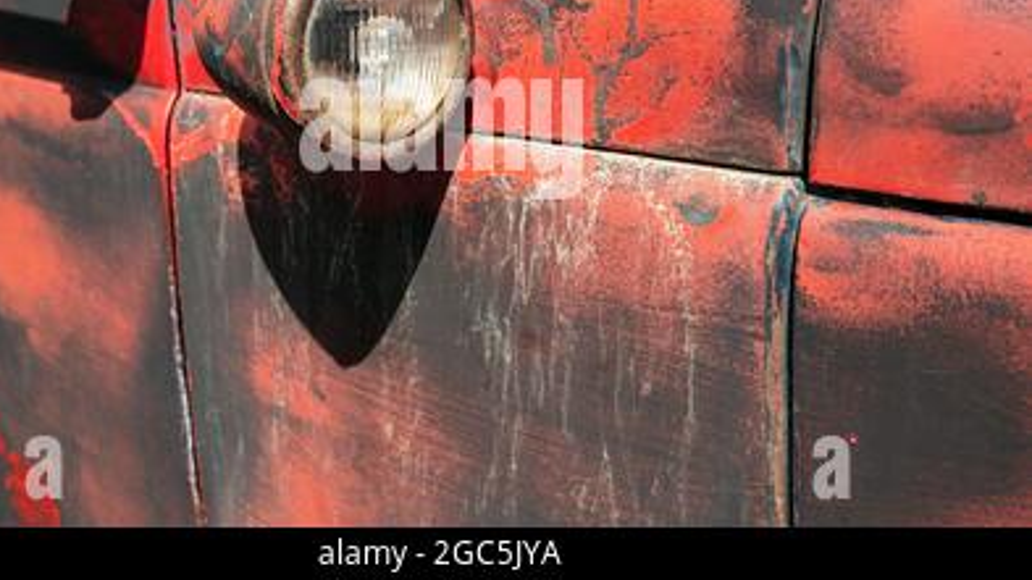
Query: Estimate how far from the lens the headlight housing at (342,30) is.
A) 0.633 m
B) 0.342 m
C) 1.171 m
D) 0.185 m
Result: C
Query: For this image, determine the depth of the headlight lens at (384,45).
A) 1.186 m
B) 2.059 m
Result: A
